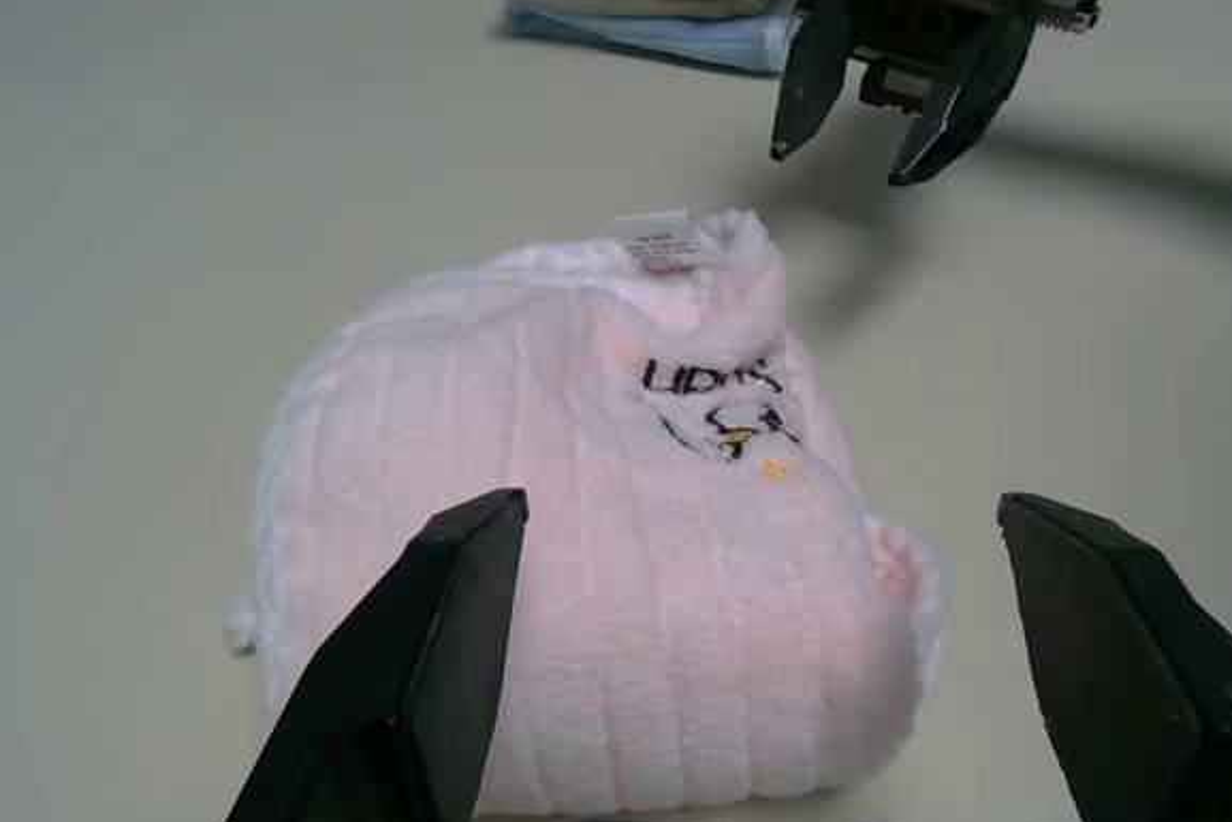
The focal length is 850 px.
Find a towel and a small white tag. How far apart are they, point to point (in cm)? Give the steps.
Towel: at (729, 628), depth ≈ 16.4 cm
Small white tag: at (662, 242), depth ≈ 24.7 cm
Gap in the image plane ≈ 9.5 cm
Depth gap = 24.7 - 16.4 = 8.3 cm
Total distance = √(gap in the image plane² + depth gap²) = √(9.5² + 8.3²) = 12.6 cm
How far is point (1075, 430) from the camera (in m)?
0.28
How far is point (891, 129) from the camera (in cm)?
43.2
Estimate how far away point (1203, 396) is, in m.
0.29
